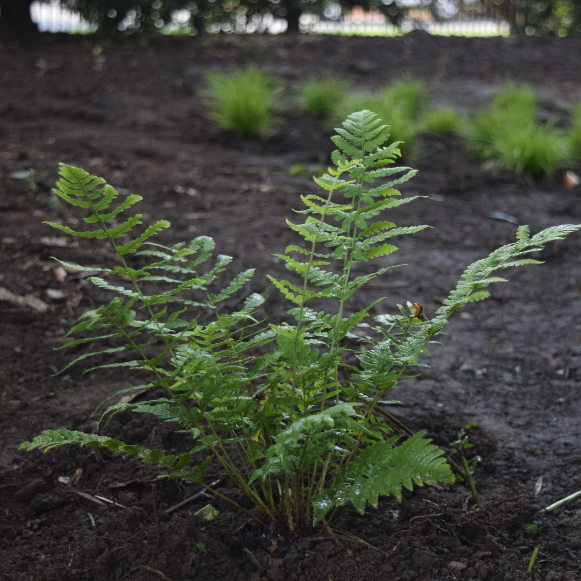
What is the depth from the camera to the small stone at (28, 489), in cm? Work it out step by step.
Edge pixels: (16, 498), (45, 481)
Actual size parallel to the image plane ≈ 11.0 cm
Size in the image = sqrt((45 - 16)^2 + (498 - 481)^2) = 34 px
Focal length ≈ 550 px
Depth = focal length * actual size / size in the image = 550 * 11.0 / 34 = 177.9 cm
